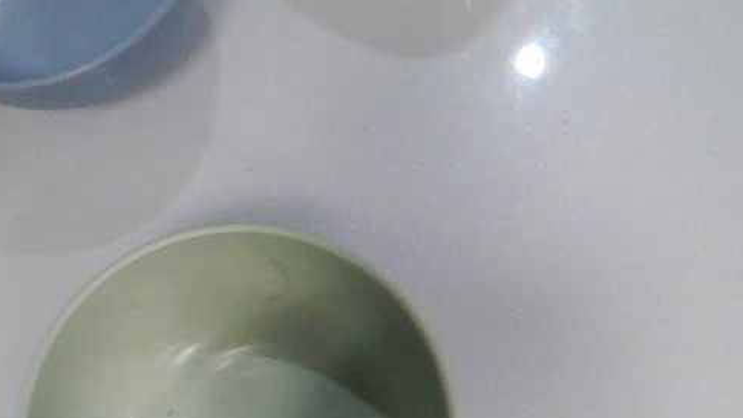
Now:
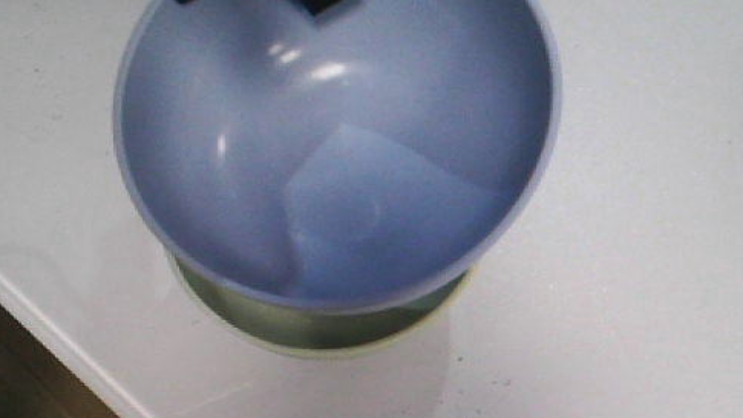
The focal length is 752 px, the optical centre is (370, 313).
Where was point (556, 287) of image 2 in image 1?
out of view
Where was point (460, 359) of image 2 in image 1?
out of view
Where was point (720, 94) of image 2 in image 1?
out of view
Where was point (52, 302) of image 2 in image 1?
out of view
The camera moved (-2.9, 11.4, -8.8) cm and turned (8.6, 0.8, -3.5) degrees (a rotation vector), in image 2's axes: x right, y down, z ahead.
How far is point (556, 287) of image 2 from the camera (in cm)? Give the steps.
Match in image 1: out of view, so can't triangulate
Depth by eye: about 35.2 cm
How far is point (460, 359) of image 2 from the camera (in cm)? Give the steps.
Match in image 1: out of view, so can't triangulate
Depth by eye: about 34.1 cm
